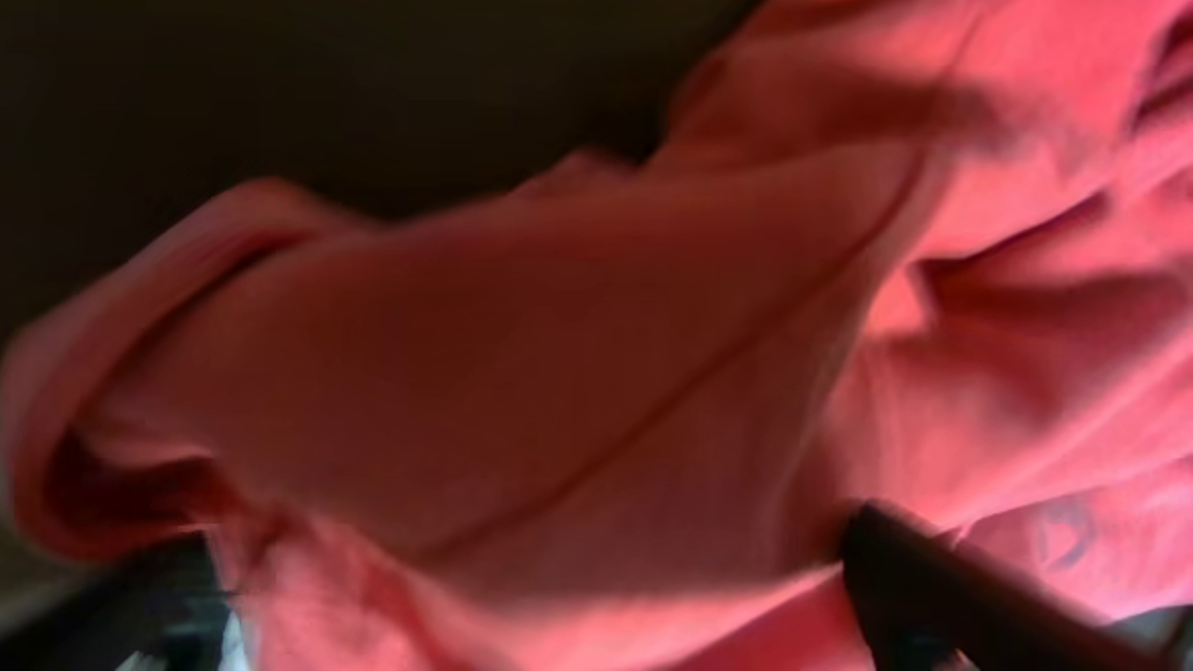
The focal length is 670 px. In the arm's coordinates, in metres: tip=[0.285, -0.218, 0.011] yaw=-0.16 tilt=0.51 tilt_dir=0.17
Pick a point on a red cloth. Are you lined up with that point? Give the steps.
Red cloth: pixel (518, 418)
Where the gripper would land: (537, 538)
Offset right in the picture ≈ -0.002 m
Offset up in the picture ≈ 0.019 m
Picture right, in the arm's axes = (cos(yaw), sin(yaw)) = (cos(-0.16), sin(-0.16)) = (0.987, -0.159)
Picture up, in the arm's axes = (-sin(yaw), cos(yaw)) = (0.159, 0.987)
Move = offset right × picture right + offset up × picture up = -0.002 × (0.987, -0.159) + 0.019 × (0.159, 0.987) = (0.001, 0.019) m
Target = tip + move = (0.285, -0.218) + (0.001, 0.019) = (0.286, -0.199) m
Distance to move = √(0.001² + 0.019²) = 0.019 m
Lined up (within 0.02 m)? 0.019 < 0.02, so yes
